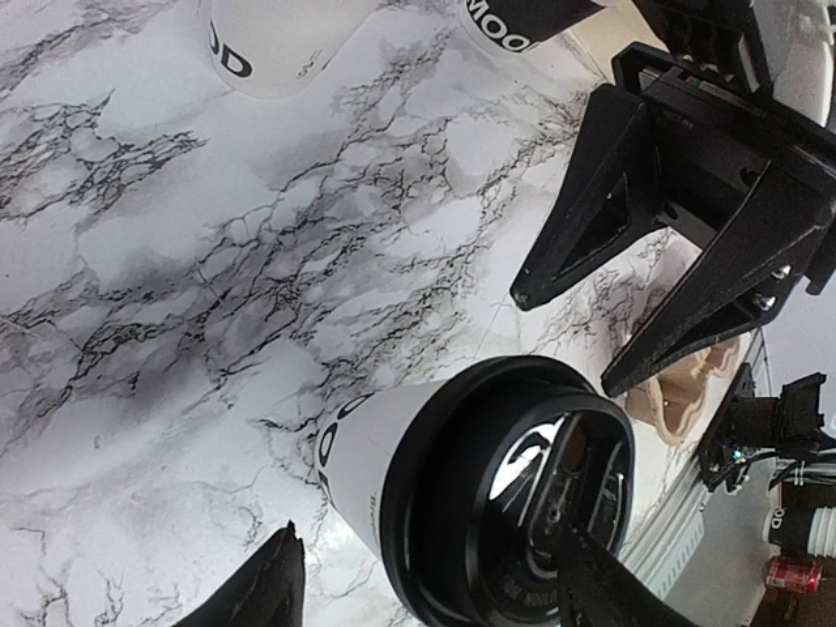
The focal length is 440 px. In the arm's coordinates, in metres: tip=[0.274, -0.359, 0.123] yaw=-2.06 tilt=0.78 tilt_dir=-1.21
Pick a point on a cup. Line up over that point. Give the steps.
Cup: at (460, 477)
Going straight down, the gripper lands at: (430, 551)
Offset right in the picture ≈ 0.005 m
Offset up in the picture ≈ 0.018 m
Picture right, in the arm's axes = (cos(yaw), sin(yaw)) = (cos(-2.06), sin(-2.06)) = (-0.470, -0.883)
Picture up, in the arm's axes = (-sin(yaw), cos(yaw)) = (0.883, -0.470)
Move = offset right * picture right + offset up * picture up = 0.005 * (-0.470, -0.883) + 0.018 * (0.883, -0.470) = (0.014, -0.013) m
Goal = tip + move = (0.274, -0.359) + (0.014, -0.013) = (0.288, -0.372) m
Length of the move = sqrt(0.014^2 + (-0.013)^2) = 0.019 m
Lined up before moving (within 0.02 m)? 0.019 < 0.02, so yes
